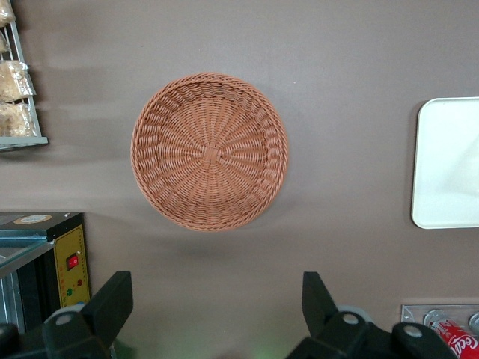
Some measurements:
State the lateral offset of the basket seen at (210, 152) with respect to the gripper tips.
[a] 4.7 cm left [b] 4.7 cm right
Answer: [a] 4.7 cm left
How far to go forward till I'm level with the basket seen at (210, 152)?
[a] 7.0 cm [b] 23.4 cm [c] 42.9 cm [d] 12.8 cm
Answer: [c] 42.9 cm
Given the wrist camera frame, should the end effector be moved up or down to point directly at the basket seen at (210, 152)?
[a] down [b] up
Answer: [b] up
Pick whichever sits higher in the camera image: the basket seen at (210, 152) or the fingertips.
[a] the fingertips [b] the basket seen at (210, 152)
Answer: [b] the basket seen at (210, 152)
